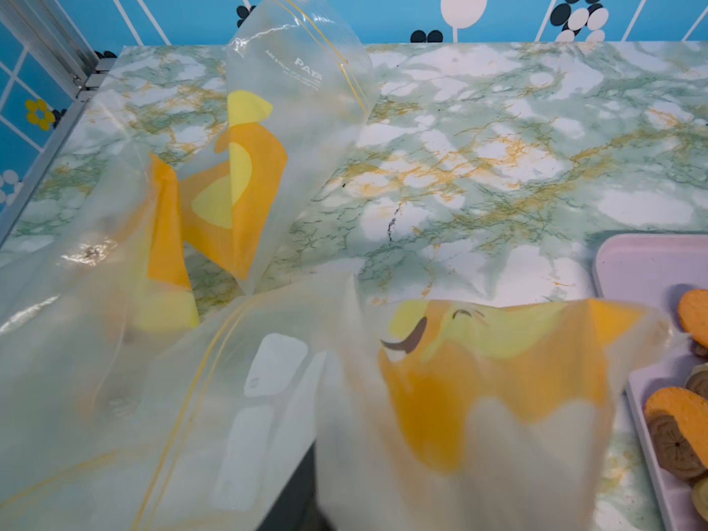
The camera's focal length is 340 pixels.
Robot, how far forward along the approach axis is the lilac tray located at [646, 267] from your fingertips? Roughly is fine. Reply in plain English. Approximately 18 cm.
the ziploc bag located at [303, 93] less than 19 cm from the end effector fingertips no
Determine the left-right offset of the lilac tray from the fingertips. Roughly is fine. Reply in plain English. About 20 cm to the right.
